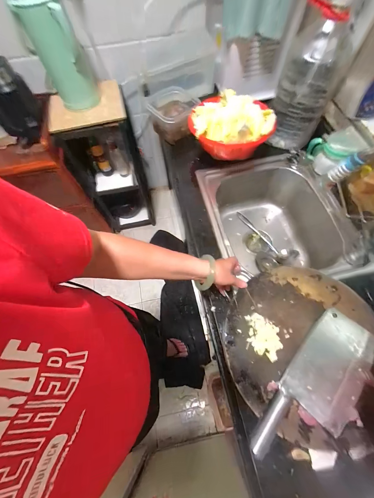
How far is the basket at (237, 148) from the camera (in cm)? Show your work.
Endpoints: (188, 127), (275, 127)
Real size ≈ 27.7 cm
Apparent size = 275 - 188 = 87 px
Focal length ≈ 200 px
Depth = focal length * real size / apparent size = 200 * 27.7 / 87 = 63.7 cm
